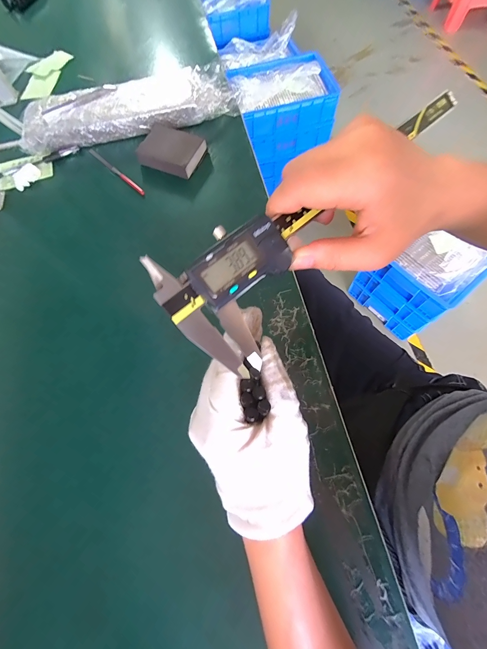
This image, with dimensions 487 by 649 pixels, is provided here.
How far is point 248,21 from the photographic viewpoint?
121.1 centimetres

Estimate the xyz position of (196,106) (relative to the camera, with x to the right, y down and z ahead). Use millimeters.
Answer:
(-79, -363, 473)

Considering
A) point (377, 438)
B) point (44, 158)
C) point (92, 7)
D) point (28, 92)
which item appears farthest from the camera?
point (92, 7)

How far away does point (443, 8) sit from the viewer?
1684mm

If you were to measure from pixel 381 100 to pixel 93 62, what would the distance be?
4.629 ft

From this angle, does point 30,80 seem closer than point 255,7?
Yes

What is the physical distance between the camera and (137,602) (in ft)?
1.406

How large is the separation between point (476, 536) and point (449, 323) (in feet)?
3.940

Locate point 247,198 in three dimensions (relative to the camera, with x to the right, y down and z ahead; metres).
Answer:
(0.007, -0.200, 0.449)

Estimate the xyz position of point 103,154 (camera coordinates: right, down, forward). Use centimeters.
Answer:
(-25.4, -30.9, 51.6)

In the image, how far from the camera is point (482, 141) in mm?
1396

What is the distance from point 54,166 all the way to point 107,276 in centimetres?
22.0

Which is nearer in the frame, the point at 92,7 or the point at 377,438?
the point at 377,438

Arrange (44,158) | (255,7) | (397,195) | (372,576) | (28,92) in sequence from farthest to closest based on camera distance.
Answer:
(255,7) > (28,92) > (44,158) > (372,576) > (397,195)

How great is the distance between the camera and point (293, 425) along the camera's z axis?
166mm

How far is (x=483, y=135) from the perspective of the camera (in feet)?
4.601

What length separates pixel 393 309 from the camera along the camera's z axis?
38.67 inches

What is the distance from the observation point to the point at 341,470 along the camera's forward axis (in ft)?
0.963

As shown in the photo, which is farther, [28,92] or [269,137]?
[269,137]

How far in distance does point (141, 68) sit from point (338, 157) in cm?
159.3

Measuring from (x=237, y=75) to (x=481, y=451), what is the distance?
1.337 metres

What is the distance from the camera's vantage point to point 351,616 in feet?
0.829

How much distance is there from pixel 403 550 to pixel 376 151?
0.360 metres
